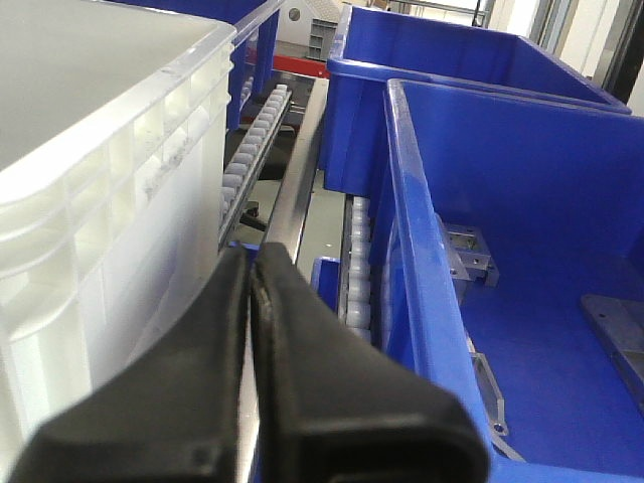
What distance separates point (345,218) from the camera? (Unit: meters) 0.616 m
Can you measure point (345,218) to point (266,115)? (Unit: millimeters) 348 mm
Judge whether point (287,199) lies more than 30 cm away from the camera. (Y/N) Y
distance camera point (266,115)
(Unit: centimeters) 88.2 cm
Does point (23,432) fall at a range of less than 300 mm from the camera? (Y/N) Y
